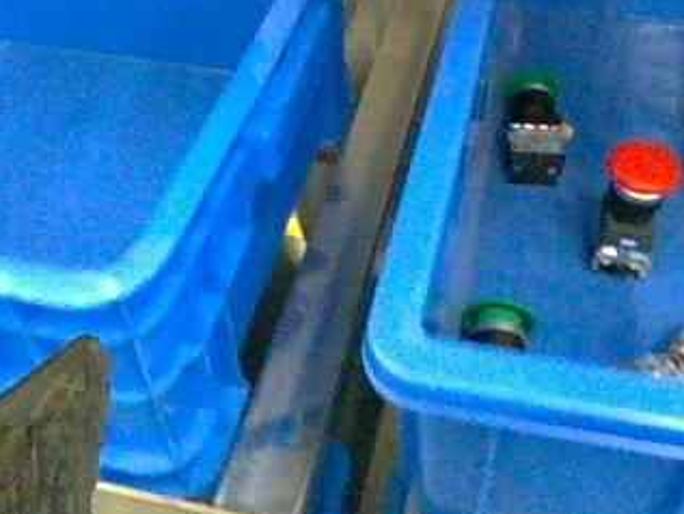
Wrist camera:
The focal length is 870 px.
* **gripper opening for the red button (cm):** 4.2
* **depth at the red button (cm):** 48.4
